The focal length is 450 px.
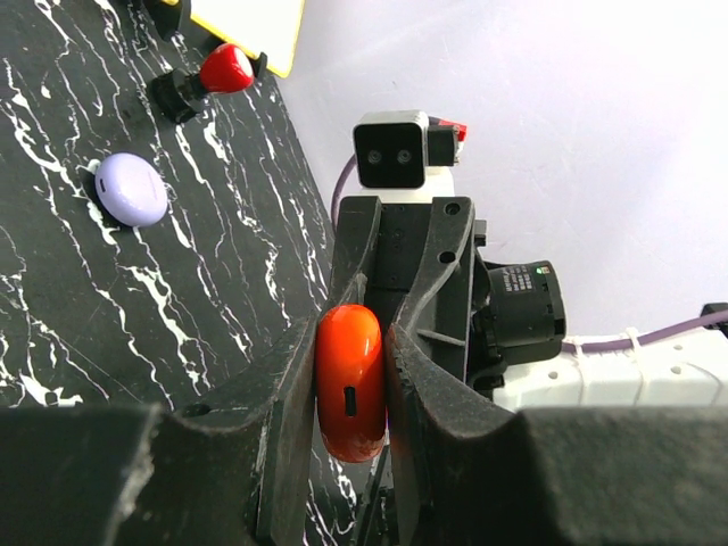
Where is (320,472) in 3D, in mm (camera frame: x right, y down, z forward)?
(-34, 191, 431)

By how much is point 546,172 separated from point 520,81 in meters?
0.130

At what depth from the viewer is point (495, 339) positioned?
30.0cm

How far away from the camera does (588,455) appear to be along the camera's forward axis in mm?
32

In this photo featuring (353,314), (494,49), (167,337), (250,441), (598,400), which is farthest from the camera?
(494,49)

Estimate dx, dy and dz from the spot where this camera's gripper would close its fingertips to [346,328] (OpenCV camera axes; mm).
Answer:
(-1, -4, -20)

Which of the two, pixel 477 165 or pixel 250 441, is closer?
pixel 250 441

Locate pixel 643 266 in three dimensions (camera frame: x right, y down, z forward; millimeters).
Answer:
(413, -13, 634)

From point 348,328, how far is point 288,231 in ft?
1.351

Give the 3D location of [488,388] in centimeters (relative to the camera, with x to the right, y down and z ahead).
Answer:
(9.7, 8.2, 32.6)

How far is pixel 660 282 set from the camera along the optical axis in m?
0.634

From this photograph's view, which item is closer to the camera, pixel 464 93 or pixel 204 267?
pixel 204 267

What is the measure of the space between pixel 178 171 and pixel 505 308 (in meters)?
0.276

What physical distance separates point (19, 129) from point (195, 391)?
189 mm

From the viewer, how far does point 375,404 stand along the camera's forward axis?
0.410 feet

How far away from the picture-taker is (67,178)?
261mm

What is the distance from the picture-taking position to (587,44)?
579 millimetres

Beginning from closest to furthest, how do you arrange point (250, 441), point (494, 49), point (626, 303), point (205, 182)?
point (250, 441), point (205, 182), point (494, 49), point (626, 303)

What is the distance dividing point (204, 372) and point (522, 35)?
0.582 m

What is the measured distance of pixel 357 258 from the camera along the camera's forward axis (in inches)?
8.74

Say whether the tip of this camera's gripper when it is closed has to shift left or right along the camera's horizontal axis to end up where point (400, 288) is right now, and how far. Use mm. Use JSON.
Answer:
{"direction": "right", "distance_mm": 26}

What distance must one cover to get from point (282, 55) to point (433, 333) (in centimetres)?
50.1

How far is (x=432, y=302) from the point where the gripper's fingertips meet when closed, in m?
0.076

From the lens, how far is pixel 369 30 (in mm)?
633

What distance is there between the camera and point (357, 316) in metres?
0.133

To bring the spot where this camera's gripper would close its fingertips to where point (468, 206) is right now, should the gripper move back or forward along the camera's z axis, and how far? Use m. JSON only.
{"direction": "forward", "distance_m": 0.080}

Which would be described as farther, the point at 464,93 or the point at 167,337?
the point at 464,93
